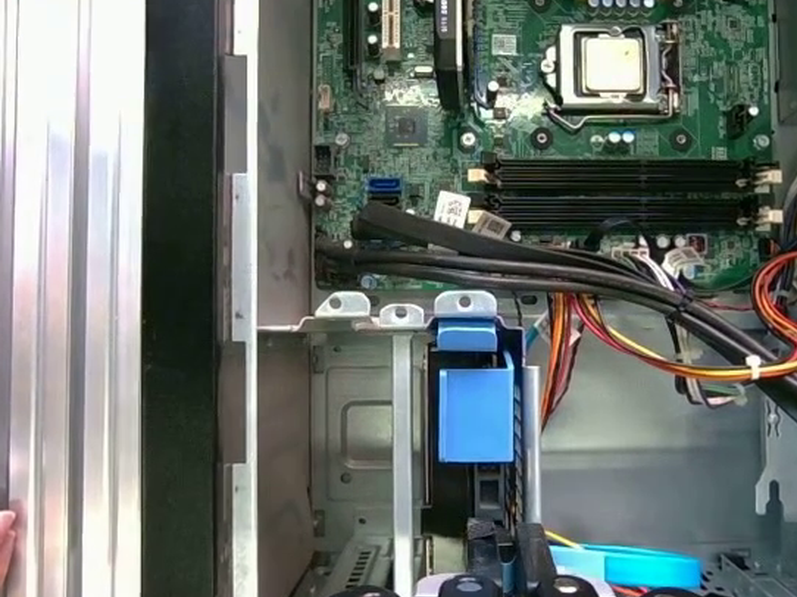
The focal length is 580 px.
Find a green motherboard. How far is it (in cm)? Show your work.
Pixel: (384, 125)
Endpoints: (316, 98), (769, 98)
Size in pixels = 769 - 316 = 453 px
Real size ≈ 24.3 cm
Depth = focal length × real size / size in pixels = 580 × 24.3 / 453 = 31.1 cm
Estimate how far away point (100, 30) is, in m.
0.32
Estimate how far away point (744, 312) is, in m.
0.30
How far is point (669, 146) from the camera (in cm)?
30.9
